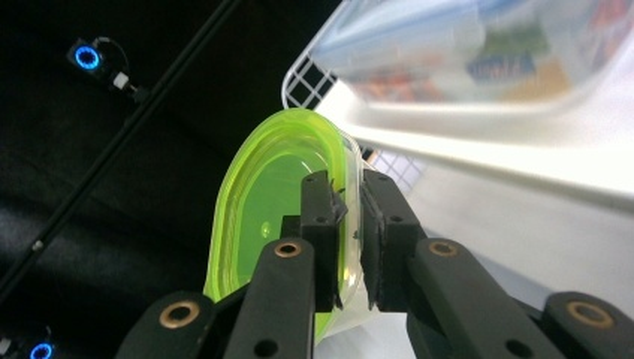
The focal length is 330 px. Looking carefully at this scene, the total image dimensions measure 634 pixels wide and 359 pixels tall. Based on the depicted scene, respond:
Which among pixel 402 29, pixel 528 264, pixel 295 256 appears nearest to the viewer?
pixel 295 256

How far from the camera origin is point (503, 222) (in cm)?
33.7

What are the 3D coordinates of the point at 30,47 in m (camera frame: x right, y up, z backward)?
(-0.812, 0.380, -0.920)

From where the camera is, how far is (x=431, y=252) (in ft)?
0.229

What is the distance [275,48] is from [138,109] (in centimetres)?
51.9

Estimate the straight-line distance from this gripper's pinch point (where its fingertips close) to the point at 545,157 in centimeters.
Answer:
9.7

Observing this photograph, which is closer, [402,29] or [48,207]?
[402,29]

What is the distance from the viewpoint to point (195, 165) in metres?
1.217

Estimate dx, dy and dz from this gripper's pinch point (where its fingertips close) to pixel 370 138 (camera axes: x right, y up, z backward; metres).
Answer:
(0.034, 0.041, -0.142)

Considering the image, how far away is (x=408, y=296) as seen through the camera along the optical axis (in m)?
0.076

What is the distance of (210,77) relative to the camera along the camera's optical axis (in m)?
1.130

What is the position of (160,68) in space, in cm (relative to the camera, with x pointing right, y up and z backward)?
(-50.3, 36.5, -104.9)

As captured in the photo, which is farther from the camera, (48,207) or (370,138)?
(48,207)

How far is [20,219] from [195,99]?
0.664 m

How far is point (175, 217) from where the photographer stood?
1225 mm

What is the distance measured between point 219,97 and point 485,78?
1.125 meters

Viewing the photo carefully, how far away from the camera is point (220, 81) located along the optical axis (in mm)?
1150

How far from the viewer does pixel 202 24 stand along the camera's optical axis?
1.070 m

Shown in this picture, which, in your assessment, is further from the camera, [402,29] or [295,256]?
[402,29]

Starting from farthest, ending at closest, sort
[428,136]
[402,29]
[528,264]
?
[528,264] → [428,136] → [402,29]

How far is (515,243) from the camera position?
12.41 inches

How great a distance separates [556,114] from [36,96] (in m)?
1.256

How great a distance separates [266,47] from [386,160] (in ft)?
2.746

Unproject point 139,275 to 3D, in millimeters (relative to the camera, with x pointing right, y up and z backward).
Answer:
(-669, -364, -1227)

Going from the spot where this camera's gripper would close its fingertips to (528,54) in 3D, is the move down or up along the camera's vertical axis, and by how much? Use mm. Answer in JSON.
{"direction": "up", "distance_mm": 61}

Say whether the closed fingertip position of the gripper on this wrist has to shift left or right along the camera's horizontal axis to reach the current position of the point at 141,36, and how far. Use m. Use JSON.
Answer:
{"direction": "left", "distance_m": 0.556}

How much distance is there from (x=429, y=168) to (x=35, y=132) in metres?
1.143
